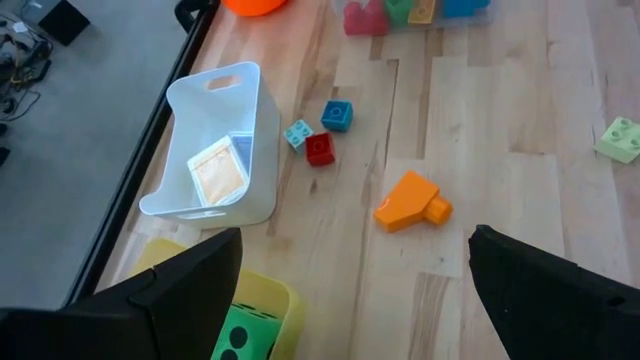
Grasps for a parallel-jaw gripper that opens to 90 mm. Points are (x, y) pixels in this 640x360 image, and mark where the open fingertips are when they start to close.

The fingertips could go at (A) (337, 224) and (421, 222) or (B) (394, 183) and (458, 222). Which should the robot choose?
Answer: B

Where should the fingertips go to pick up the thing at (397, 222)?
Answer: [[369, 218], [457, 211]]

